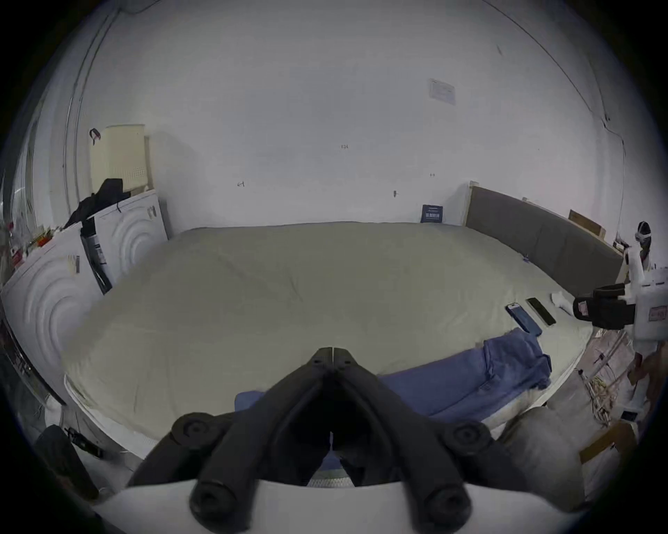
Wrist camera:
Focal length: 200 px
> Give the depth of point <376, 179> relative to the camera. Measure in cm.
Approx. 113.7 cm.
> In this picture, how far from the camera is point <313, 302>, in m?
Approx. 0.504 m.
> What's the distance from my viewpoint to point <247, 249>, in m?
Approx. 0.801 m.
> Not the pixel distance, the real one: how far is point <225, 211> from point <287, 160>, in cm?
Approx. 51.9 cm.
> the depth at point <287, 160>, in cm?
Approx. 103.0 cm.
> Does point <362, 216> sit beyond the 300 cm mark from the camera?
No.
